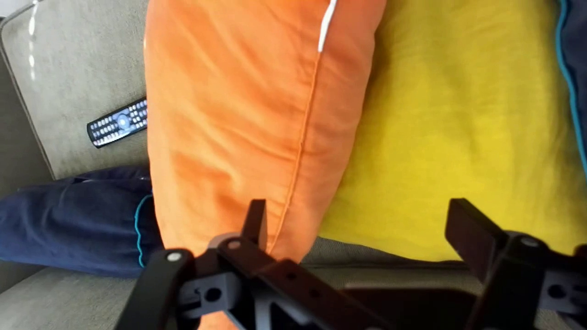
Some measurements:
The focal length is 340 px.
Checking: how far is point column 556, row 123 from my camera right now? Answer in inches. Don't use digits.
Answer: ten inches
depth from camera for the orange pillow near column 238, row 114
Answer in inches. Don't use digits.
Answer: ten inches
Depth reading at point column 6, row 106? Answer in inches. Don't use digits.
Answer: twenty-eight inches
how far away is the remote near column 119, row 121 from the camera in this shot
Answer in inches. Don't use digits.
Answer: twenty-three inches
